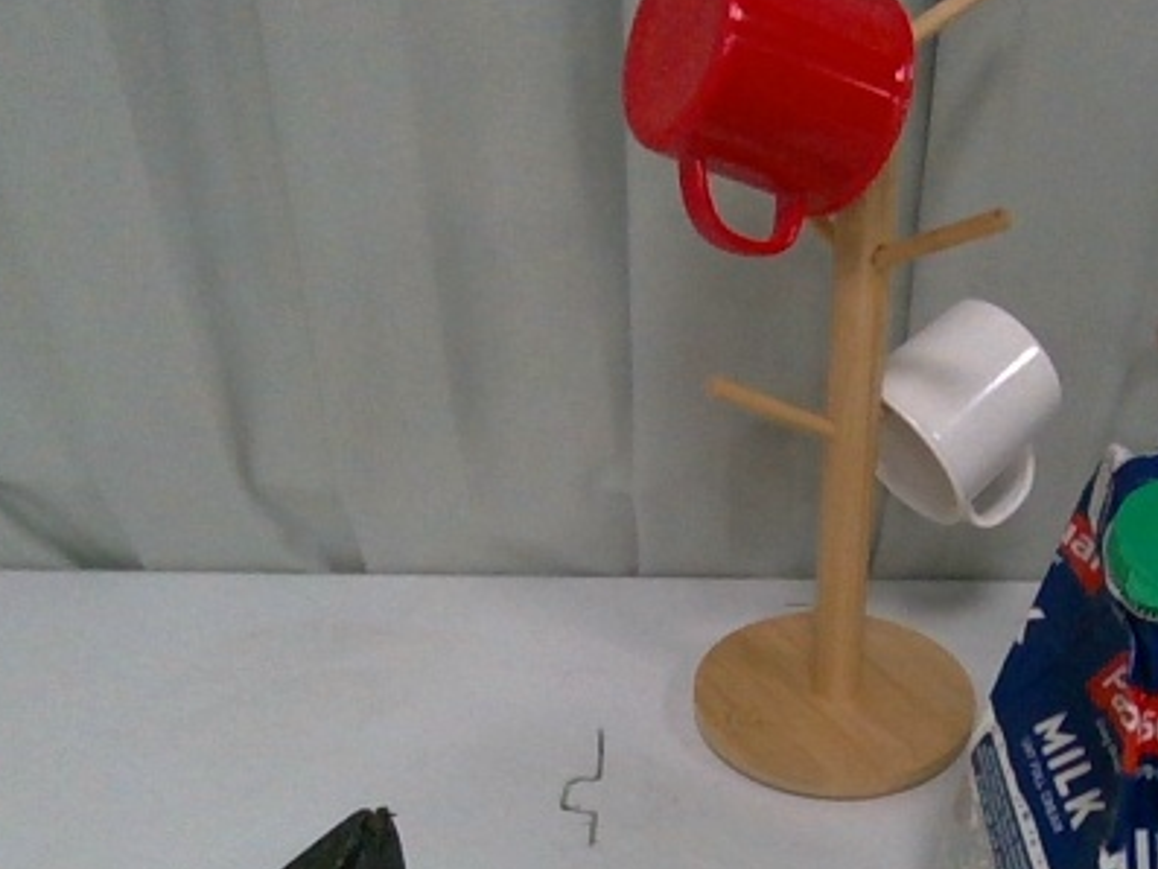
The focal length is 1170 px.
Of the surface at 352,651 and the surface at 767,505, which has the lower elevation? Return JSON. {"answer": "surface at 352,651"}
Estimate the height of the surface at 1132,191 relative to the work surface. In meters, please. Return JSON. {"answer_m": 0.22}
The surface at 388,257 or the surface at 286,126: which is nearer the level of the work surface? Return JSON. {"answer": "surface at 388,257"}
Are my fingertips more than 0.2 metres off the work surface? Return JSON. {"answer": true}
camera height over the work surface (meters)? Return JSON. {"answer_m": 0.33}
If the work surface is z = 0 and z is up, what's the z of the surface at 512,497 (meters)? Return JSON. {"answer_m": 0.06}
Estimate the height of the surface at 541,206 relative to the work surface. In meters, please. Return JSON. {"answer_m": 0.20}
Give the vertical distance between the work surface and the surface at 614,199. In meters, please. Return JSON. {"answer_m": 0.21}
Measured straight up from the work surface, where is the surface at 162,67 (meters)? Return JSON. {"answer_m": 0.26}
